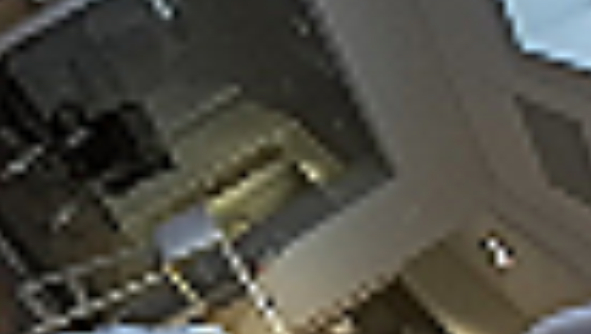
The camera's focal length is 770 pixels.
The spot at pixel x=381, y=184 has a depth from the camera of 4.40 m.
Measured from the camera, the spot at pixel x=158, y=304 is 4.05 m away.
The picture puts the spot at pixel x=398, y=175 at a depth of 4.39 m.
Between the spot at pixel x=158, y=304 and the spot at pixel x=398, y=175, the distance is 1.51 m.
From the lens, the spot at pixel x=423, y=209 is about 4.46 m away.
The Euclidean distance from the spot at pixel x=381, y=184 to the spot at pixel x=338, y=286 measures 0.64 m.
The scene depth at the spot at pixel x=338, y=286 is 4.40 m.
